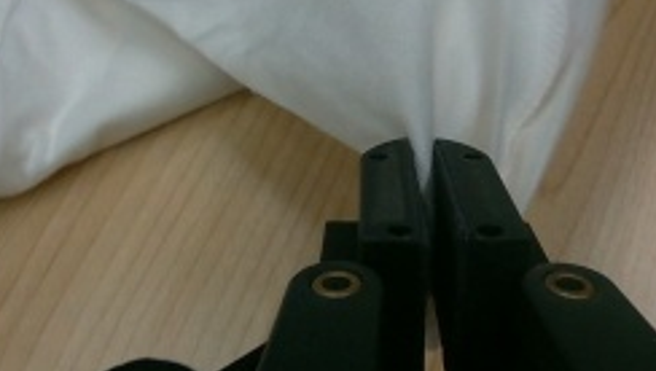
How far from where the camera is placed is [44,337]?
0.527ft

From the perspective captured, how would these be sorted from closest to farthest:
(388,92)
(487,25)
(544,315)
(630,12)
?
(544,315), (388,92), (487,25), (630,12)

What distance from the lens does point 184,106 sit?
0.584ft

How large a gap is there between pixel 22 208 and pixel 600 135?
0.168 m

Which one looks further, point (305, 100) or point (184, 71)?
point (184, 71)

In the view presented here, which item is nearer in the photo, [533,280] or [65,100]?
[533,280]

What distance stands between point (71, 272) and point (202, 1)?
0.086m

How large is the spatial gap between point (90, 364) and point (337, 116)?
0.292ft

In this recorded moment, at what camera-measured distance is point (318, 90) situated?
14.4 cm

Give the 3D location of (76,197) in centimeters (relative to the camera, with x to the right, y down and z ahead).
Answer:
(-7.4, 0.3, 17.7)

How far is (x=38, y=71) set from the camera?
179 mm

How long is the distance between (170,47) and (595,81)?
12.6 cm

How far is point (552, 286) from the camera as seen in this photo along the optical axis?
6.9cm

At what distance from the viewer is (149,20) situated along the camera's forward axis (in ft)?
0.595

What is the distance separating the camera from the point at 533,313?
6.6 centimetres

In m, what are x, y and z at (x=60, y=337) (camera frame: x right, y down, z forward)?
(-0.070, 0.039, 0.160)

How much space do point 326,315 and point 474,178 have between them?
0.037 m

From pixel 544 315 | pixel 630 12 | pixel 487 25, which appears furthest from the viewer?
pixel 630 12

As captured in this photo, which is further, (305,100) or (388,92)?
(305,100)

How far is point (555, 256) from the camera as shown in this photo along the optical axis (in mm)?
144

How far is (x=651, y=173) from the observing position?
0.484 ft

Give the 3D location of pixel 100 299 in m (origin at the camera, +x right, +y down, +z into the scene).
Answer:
(-0.060, 0.030, 0.162)
